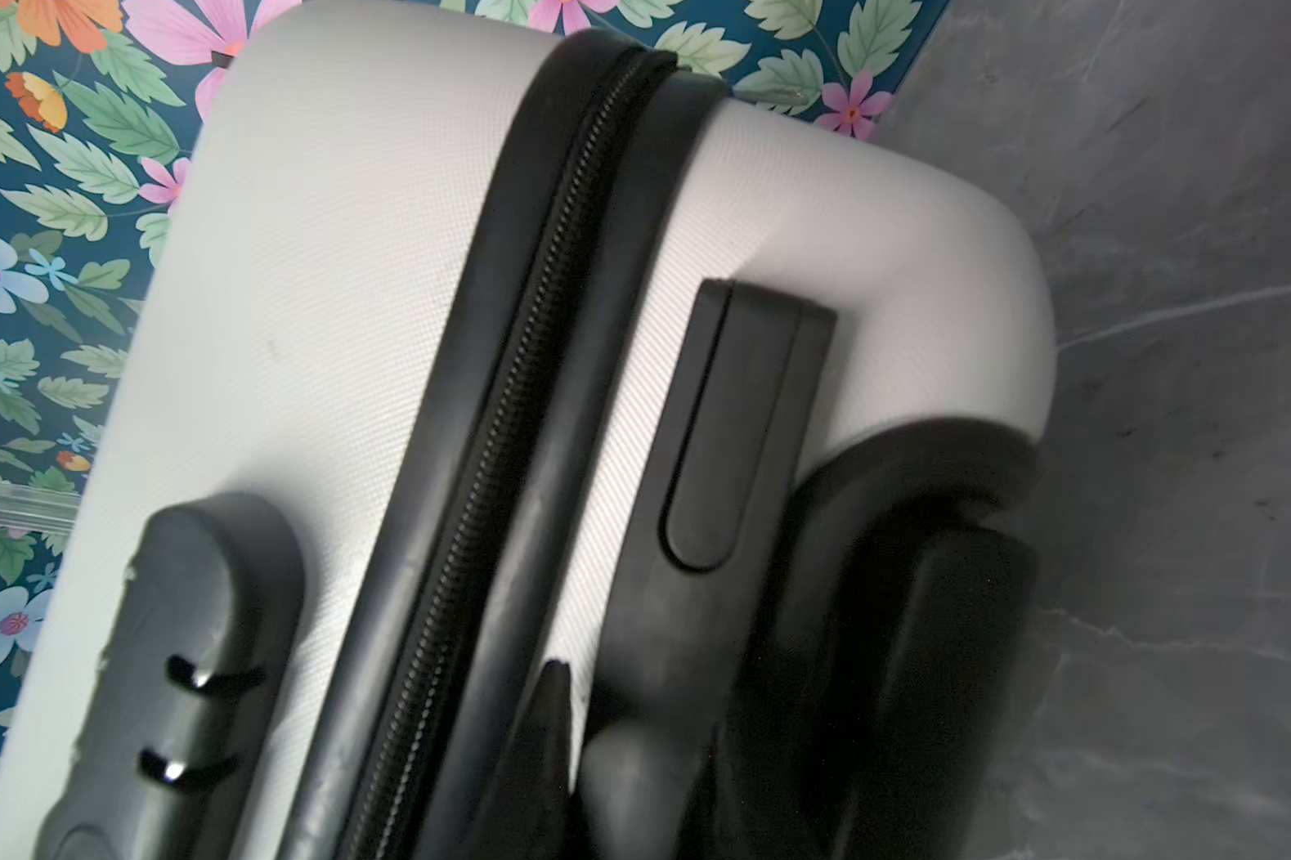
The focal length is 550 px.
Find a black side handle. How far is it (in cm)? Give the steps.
Location: (141, 823)
Opposite edges: (99, 674), (266, 730)
Size in pixels = sqrt((266 - 99)**2 + (730 - 674)**2) = 176 px
Real size ~ 3.3 cm
Depth = focal length * real size / size in pixels = 550 * 3.3 / 176 = 10.3 cm
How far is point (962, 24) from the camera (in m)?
0.356
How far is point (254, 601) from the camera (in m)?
0.096
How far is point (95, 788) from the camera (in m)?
0.100
